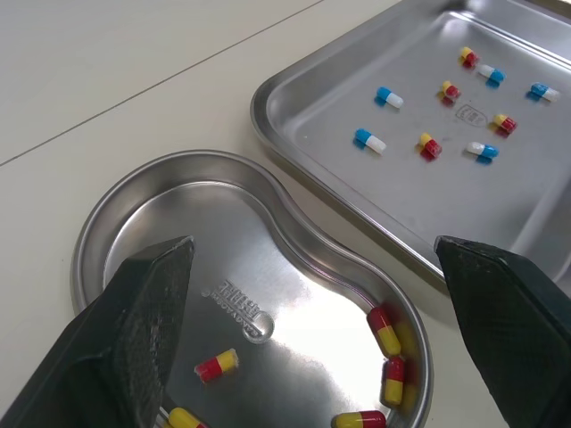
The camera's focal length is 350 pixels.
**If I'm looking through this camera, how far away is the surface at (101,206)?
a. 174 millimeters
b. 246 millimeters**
a. 174 millimeters

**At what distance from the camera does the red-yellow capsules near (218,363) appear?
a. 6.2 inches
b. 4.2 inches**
a. 6.2 inches

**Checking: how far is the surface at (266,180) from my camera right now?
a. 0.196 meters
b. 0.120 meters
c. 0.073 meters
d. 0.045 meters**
a. 0.196 meters

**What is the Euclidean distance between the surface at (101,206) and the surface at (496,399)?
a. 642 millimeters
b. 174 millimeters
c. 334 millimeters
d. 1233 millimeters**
b. 174 millimeters

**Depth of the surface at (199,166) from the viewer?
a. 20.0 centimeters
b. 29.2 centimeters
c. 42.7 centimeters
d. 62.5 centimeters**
a. 20.0 centimeters

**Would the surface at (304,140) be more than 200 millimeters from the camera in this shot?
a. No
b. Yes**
b. Yes

